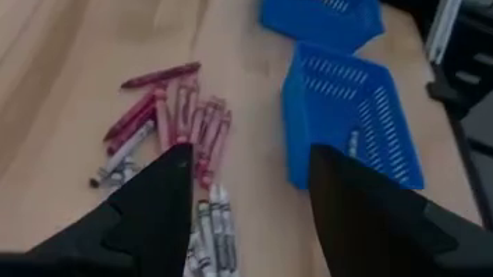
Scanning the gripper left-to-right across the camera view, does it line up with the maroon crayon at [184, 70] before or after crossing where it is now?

Before

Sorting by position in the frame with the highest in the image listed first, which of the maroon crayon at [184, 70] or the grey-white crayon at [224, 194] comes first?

The maroon crayon

